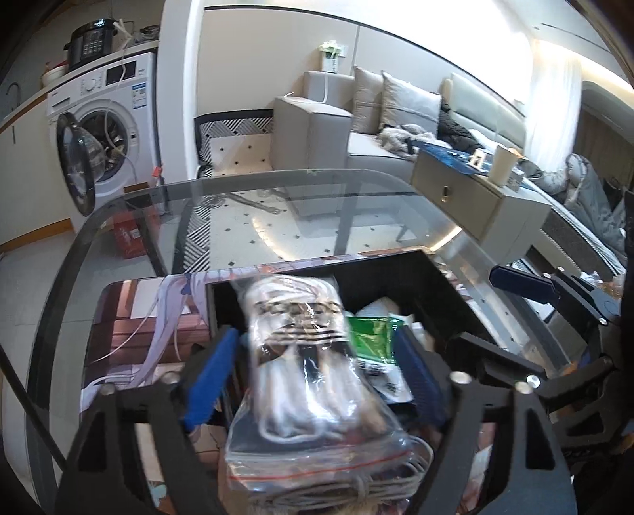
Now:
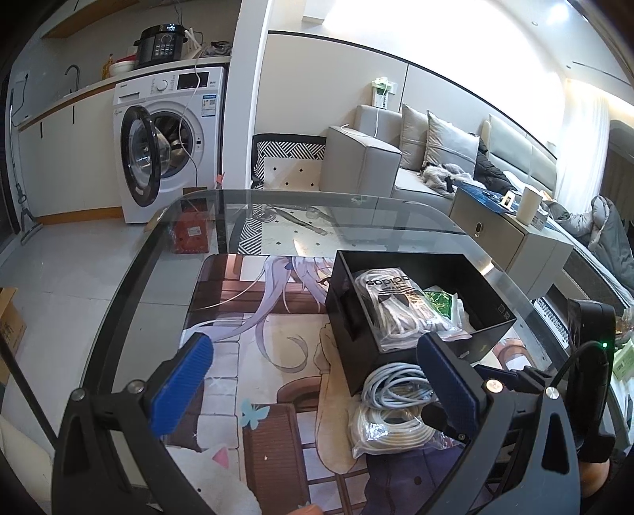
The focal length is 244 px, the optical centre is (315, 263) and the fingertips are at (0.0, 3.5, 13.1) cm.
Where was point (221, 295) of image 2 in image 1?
[112, 341]
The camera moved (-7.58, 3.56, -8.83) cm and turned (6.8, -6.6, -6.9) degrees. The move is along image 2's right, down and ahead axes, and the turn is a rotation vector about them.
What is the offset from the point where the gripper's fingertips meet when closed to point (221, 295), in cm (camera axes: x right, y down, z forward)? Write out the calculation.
In image 1: (112, 341)
Lens distortion: too large to triangulate
Depth by eye ≈ 26.6 cm
Right of the camera ≈ -10.9 cm
Down from the camera ≈ 3.7 cm
From the fingertips = (right, down, depth) − fingertips = (-10.9, 3.7, 26.6) − (0.0, 3.5, 13.1) = (-10.9, 0.2, 13.5) cm
Between the fingers? no
